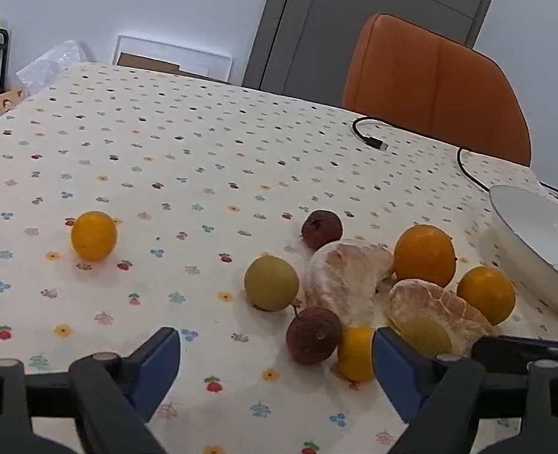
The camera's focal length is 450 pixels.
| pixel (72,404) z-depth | 3.3 inches |
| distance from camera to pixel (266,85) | 68.4 inches |
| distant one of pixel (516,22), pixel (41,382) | Pixel (516,22) |
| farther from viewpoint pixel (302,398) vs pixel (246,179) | Pixel (246,179) |
